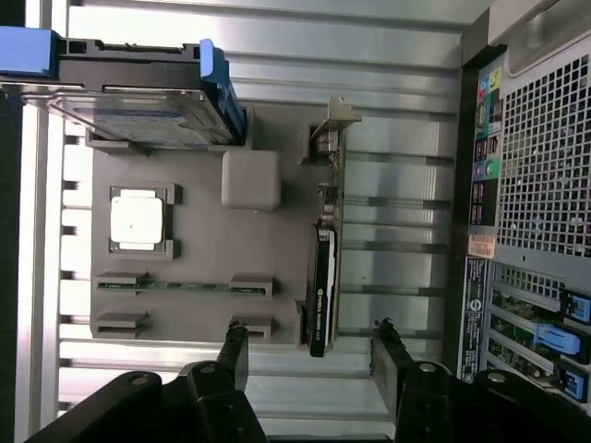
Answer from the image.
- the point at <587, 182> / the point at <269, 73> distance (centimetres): 24.6
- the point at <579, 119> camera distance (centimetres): 20.1
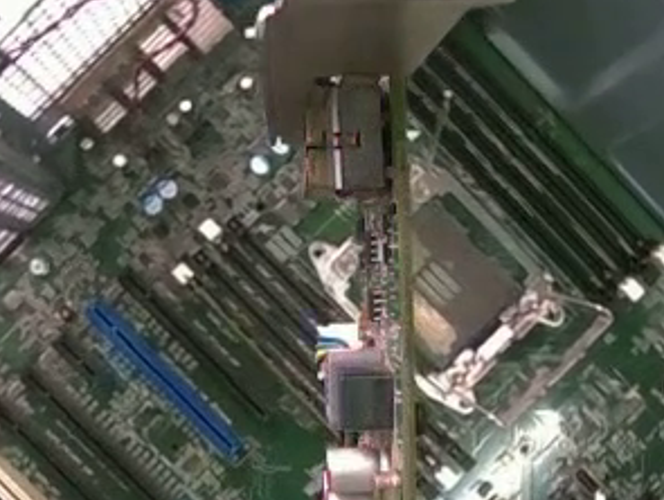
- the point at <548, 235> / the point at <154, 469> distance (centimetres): 20.4
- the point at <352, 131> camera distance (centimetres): 12.5
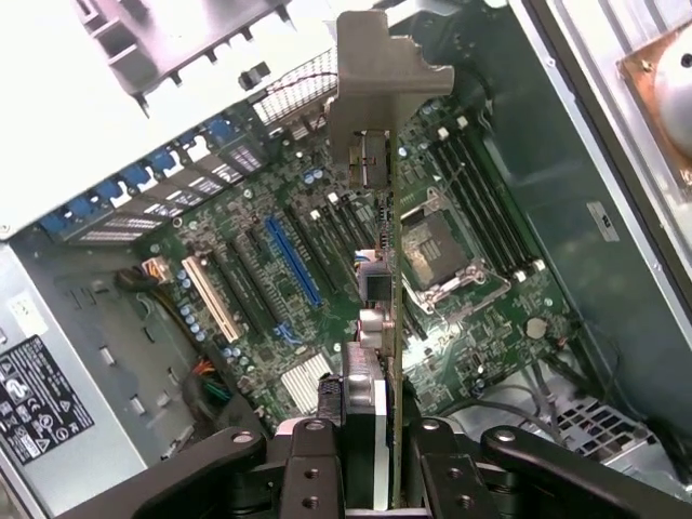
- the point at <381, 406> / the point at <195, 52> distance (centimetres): 40.1
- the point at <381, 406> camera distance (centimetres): 11.5
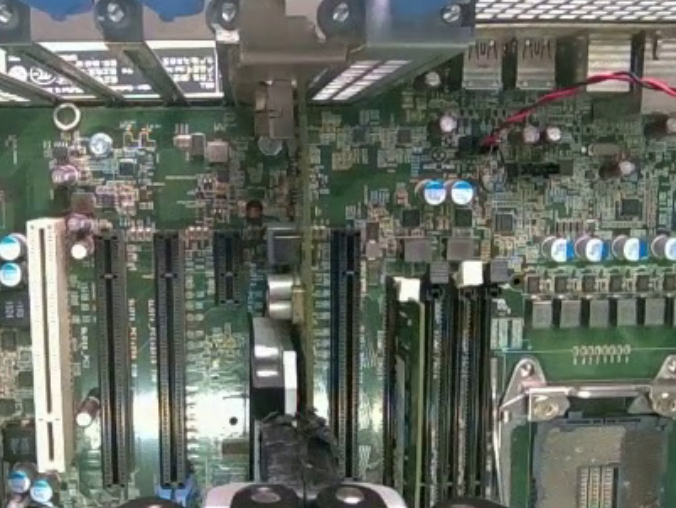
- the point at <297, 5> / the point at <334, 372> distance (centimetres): 14.8
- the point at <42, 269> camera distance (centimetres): 21.0
